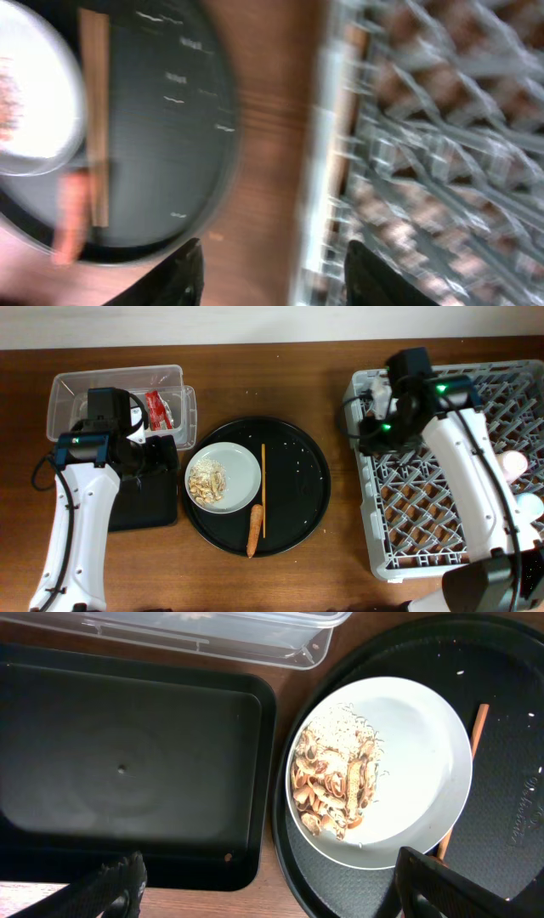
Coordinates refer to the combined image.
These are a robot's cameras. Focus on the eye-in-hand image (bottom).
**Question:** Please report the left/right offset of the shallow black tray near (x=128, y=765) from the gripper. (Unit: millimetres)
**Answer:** 135 millimetres to the left

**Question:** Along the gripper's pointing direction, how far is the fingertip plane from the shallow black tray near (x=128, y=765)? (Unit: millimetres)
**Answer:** 159 millimetres

